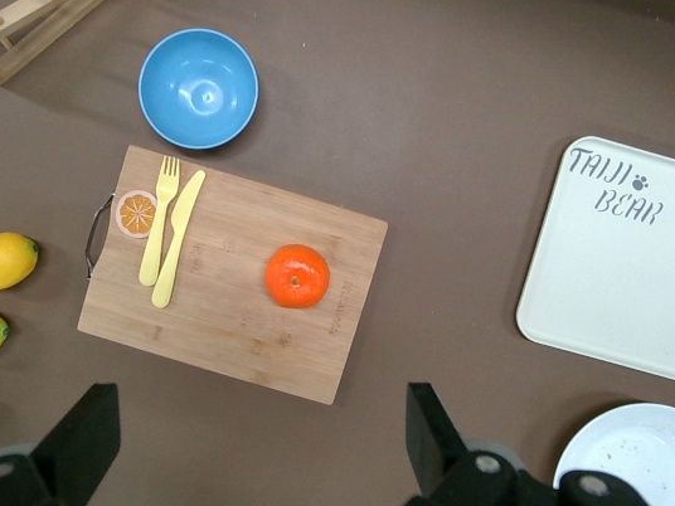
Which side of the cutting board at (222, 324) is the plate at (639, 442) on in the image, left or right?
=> Right
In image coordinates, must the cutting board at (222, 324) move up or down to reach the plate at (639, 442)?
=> Down
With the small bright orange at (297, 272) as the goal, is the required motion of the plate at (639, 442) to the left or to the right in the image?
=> Left
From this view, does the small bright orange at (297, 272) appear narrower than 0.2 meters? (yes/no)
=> Yes
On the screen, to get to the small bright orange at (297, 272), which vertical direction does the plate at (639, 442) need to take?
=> Up
